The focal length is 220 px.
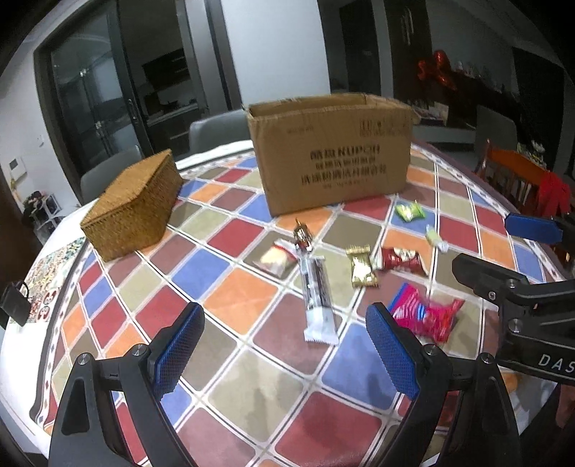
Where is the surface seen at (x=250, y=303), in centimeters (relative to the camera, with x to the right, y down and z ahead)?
(-3.7, 6.3, 23.1)

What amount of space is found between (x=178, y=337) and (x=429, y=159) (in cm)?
58.0

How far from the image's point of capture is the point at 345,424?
0.423 feet

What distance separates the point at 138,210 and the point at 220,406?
29.8 centimetres

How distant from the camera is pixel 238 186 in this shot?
42.6 cm

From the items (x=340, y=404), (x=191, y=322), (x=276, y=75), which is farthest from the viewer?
(x=276, y=75)

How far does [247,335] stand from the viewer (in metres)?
0.20

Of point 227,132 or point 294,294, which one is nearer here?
point 294,294

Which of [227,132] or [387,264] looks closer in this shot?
[387,264]

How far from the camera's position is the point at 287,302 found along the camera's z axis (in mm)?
226

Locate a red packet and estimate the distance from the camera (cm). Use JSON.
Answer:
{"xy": [401, 259], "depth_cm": 21.8}

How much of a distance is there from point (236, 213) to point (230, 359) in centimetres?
23.5

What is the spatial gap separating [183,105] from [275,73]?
2.56 metres

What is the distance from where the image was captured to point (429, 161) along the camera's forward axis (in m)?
0.42

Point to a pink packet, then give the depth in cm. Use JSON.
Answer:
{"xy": [425, 316], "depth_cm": 15.5}

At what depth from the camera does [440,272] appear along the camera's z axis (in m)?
0.21

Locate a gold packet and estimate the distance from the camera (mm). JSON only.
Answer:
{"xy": [363, 268], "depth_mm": 231}

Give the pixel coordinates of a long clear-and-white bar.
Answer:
(316, 298)

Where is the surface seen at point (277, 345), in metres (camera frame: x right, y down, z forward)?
(-0.007, 0.095, 0.192)

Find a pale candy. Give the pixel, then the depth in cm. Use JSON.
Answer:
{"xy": [435, 236], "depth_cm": 24.2}

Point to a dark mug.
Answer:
[14,301]

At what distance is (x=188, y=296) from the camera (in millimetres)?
247

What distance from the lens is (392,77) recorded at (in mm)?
1734
